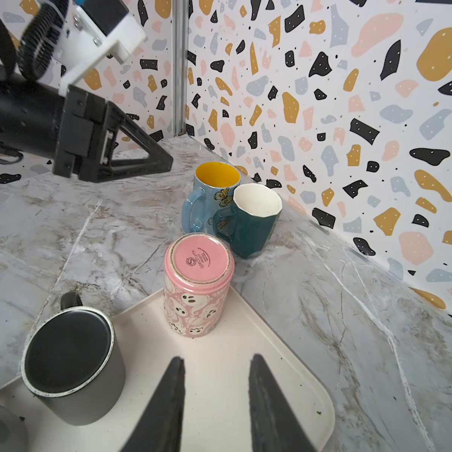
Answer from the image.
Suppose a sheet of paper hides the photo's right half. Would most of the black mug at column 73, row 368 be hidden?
no
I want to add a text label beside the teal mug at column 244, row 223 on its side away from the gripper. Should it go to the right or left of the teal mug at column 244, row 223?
right
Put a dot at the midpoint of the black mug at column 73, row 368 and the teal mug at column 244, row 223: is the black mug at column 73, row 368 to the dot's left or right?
left
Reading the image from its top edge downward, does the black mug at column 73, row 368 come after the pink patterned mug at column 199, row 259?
yes
